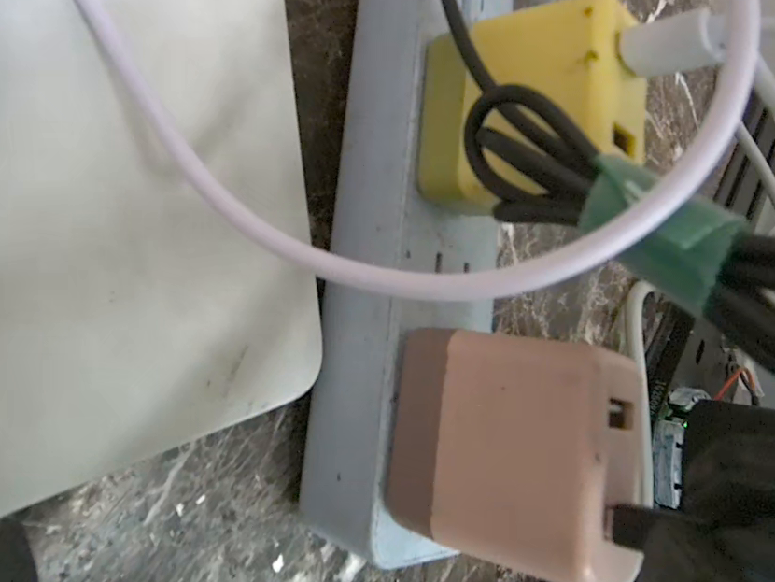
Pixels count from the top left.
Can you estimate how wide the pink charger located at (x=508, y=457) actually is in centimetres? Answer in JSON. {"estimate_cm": 5.3}
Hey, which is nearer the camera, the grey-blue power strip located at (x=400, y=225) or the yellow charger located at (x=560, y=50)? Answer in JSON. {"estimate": "yellow charger"}
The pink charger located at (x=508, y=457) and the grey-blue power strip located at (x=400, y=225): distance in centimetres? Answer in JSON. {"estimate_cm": 5.5}
